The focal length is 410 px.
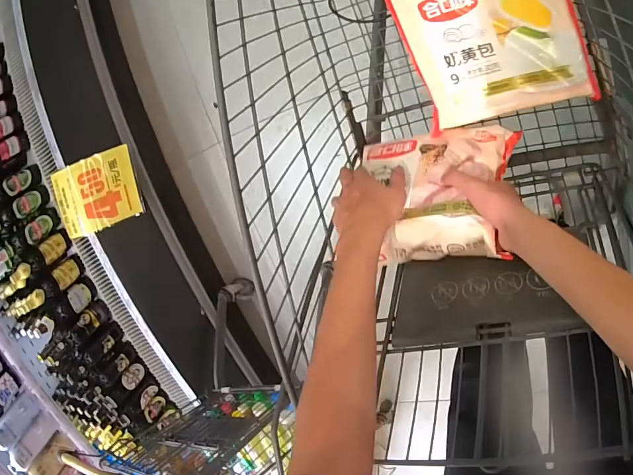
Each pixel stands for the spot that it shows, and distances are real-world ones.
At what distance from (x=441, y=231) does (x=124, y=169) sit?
99.2 cm

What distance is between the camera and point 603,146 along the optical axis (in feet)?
1.70

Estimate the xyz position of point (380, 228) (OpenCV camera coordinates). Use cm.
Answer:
(6.7, -0.9, 42.8)

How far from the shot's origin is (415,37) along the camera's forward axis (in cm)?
49.0

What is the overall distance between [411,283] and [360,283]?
0.17 m

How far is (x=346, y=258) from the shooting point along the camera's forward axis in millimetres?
425

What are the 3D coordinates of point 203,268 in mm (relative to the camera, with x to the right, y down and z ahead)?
(-417, 102, 1444)

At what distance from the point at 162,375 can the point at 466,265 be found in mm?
1201

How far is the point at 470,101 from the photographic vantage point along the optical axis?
0.49 meters

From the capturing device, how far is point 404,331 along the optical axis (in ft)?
1.58

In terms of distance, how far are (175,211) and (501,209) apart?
1.27m

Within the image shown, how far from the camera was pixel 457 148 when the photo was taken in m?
0.50

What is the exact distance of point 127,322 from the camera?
1.25m

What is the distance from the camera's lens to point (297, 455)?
1.014ft

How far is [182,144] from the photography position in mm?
1342

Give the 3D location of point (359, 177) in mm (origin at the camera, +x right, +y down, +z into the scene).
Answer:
(54, -79, 530)
